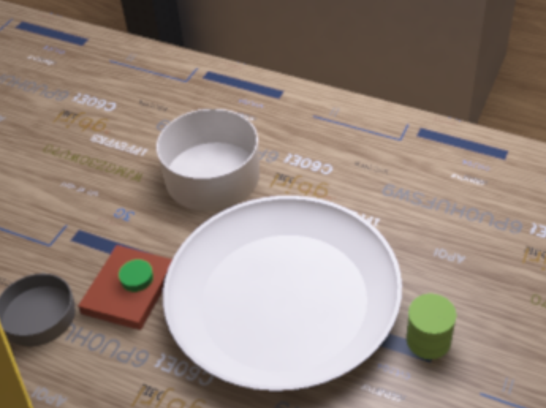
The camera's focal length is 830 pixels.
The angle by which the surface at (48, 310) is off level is 0°.
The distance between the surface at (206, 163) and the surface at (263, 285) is 20.7 centimeters.
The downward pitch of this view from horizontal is 48°.
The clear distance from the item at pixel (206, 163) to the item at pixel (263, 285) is 2.6 centimeters.
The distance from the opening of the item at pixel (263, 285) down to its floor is 2.9 centimeters.
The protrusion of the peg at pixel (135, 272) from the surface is 1.2 centimeters.
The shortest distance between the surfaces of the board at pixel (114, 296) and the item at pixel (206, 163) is 8.6 centimeters.
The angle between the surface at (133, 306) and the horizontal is 0°.
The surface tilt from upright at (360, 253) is 57°.
